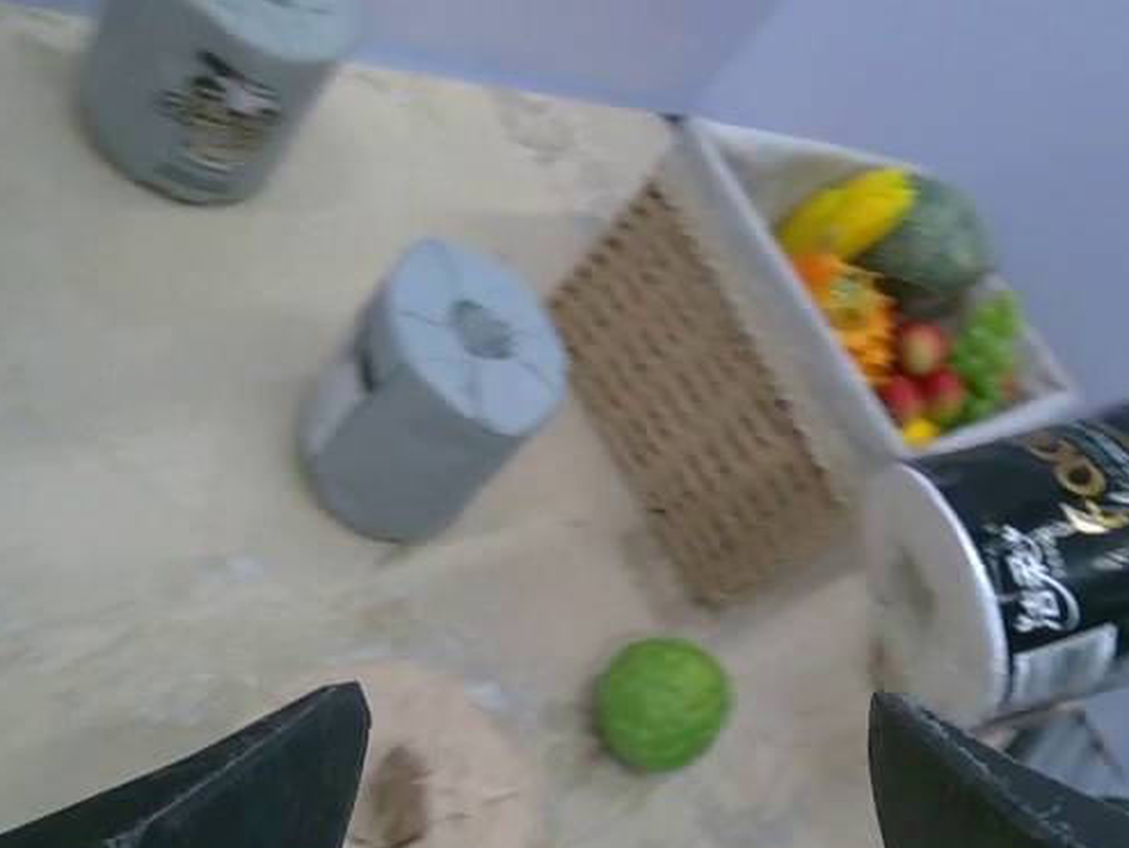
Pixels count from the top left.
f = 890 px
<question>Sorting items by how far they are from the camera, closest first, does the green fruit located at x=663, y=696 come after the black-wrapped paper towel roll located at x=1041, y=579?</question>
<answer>yes</answer>
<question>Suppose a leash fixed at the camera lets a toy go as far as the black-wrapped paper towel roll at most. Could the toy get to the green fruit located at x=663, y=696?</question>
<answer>no</answer>
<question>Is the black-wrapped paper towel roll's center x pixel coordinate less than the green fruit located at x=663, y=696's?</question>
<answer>no</answer>
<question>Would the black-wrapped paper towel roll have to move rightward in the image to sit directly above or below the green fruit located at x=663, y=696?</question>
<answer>no</answer>
